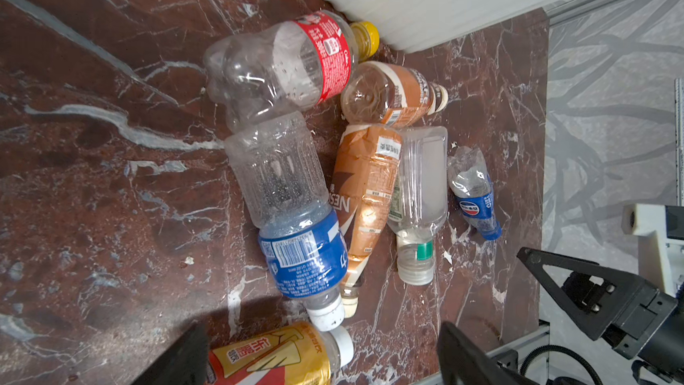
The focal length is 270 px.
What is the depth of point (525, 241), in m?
0.572
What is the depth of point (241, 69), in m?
0.166
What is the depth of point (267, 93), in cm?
17.5
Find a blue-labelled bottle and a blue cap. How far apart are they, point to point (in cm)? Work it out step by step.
Blue-labelled bottle: at (271, 151), depth: about 17.5 cm
Blue cap: at (495, 233), depth: about 42.4 cm
Offset across the image: about 31.9 cm
Depth offset = 42.4 - 17.5 = 24.9 cm
Straight-line distance = sqrt(offset across the image^2 + depth offset^2) = sqrt(31.9^2 + 24.9^2) = 40.5 cm
